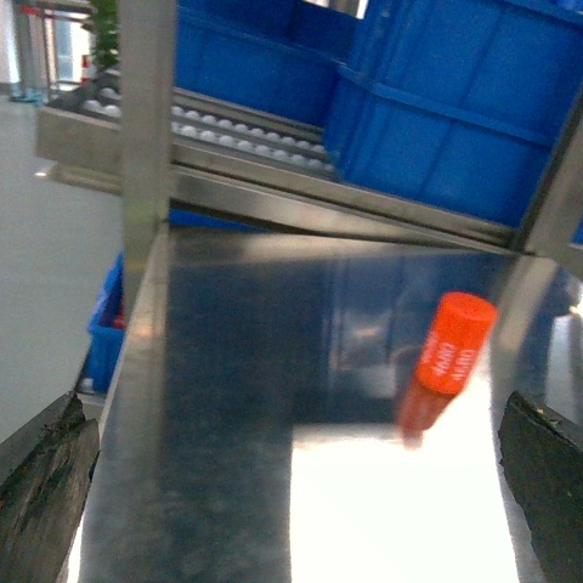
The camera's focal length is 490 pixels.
[request] The capacitor to the steel table, how far, in millimeters?
[reply] 205
[request] Along whichever side is longest, how long is the capacitor, in millimeters?
[reply] 93
[request] How far into the scene is the steel table, counting from the camera, in millimeters?
[reply] 444
